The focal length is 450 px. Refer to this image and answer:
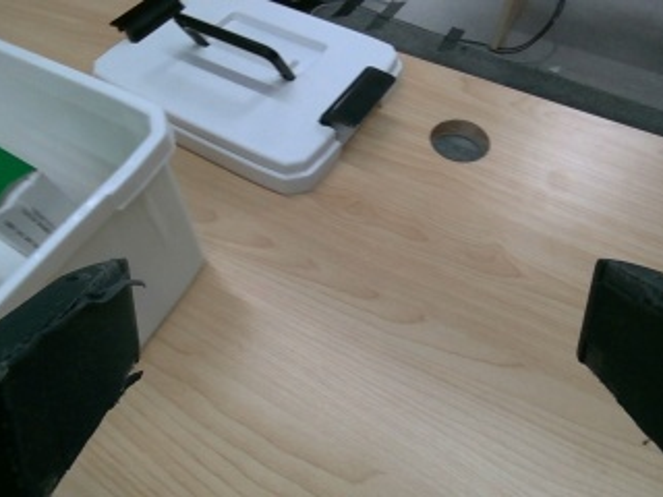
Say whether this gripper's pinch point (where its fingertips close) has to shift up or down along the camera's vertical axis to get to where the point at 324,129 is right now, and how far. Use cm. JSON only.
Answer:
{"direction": "up", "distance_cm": 9.8}

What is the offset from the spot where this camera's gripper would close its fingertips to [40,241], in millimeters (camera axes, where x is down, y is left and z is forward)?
(-9, 125, 67)

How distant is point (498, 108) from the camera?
396 millimetres

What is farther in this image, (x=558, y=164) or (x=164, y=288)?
(x=558, y=164)

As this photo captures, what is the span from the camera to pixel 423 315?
294 millimetres

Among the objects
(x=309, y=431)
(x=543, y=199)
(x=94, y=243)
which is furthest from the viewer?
(x=543, y=199)

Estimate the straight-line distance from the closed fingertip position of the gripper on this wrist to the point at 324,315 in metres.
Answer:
0.19

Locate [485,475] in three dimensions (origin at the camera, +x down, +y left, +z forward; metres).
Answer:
(0.123, -0.084, 0.246)

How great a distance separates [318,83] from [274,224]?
0.421 ft

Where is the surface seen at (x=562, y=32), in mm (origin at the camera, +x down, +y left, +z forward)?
(-703, -748, 1468)

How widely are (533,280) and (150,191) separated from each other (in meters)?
0.25

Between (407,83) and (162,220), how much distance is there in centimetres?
27.2

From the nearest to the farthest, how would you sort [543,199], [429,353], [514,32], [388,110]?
[429,353] < [543,199] < [388,110] < [514,32]

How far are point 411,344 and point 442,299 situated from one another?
3.9cm

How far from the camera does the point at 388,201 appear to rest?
34.3 cm

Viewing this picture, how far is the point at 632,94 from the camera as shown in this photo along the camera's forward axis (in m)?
1.32

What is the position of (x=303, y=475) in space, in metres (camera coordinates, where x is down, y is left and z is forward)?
(0.124, 0.015, 0.246)

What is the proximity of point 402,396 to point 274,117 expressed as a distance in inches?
8.90

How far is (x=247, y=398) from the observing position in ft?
0.88

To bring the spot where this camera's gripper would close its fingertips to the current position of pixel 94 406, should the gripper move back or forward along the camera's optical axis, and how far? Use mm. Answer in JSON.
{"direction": "back", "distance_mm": 42}

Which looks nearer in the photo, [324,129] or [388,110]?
[324,129]

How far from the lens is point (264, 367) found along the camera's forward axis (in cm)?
27.7

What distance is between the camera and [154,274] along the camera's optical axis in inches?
10.05

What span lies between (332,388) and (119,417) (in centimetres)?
12.7

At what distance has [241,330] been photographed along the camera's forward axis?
0.29 m

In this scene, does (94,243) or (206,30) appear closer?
(94,243)

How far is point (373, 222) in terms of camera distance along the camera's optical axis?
1.094ft
